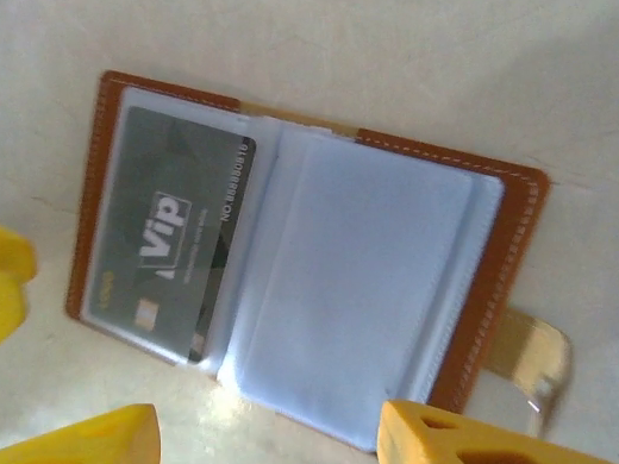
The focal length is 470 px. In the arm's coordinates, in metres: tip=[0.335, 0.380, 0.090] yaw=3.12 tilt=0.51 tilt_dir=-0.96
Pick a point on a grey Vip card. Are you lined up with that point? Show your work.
Grey Vip card: pixel (174, 196)
Spot straight below the gripper: (330, 347)
Error right in the image ≈ -0.057 m
Error up in the image ≈ 0.053 m
Image right, in the arm's axes = (cos(yaw), sin(yaw)) = (cos(3.12), sin(3.12)) = (-1.000, 0.022)
Image up, in the arm's axes = (-sin(yaw), cos(yaw)) = (-0.022, -1.000)
Move = error right * image right + error up * image up = -0.057 * (-1.000, 0.022) + 0.053 * (-0.022, -1.000) = (0.056, -0.054) m
New position = tip + move = (0.335, 0.380) + (0.056, -0.054) = (0.391, 0.326) m
Length of the move = sqrt(0.056^2 + (-0.054)^2) = 0.078 m
Lined up (within 0.02 m)? 0.078 >= 0.02, so no
